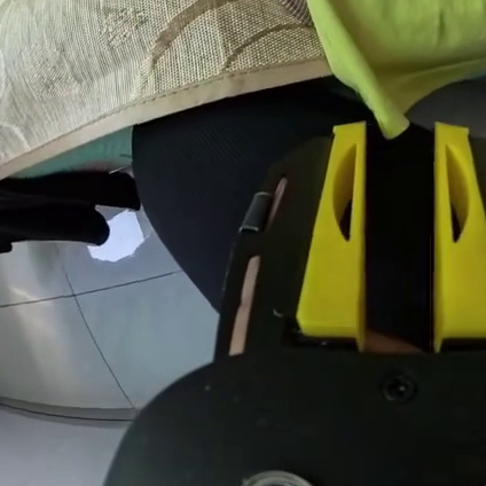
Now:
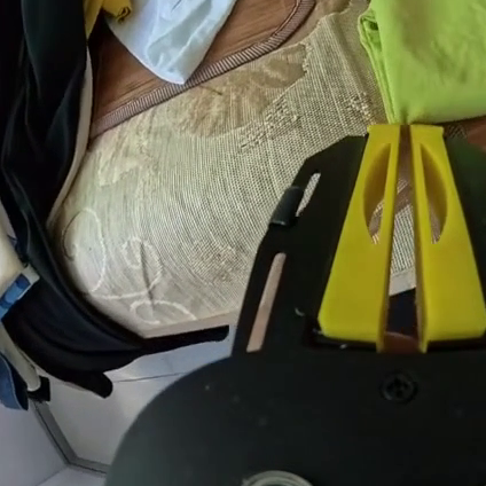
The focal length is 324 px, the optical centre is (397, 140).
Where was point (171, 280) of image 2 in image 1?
[11, 93]
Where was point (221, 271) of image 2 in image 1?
[48, 80]
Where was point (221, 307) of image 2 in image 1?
[47, 132]
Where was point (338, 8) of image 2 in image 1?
out of view
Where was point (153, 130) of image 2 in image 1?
out of view
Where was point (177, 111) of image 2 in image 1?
out of view
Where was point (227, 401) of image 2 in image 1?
on the gripper
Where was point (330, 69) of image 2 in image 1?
out of view
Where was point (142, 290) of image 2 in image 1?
out of view
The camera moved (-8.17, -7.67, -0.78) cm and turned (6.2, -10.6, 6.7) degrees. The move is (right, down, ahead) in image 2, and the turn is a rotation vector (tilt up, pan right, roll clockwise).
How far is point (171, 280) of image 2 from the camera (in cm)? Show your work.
Match in image 1: (11, 93)
Lens distortion: too large to triangulate
Estimated depth ~ 16.4 cm
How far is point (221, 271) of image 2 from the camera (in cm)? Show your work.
Match in image 1: (48, 80)
Lens distortion: too large to triangulate
Estimated depth ~ 16.9 cm
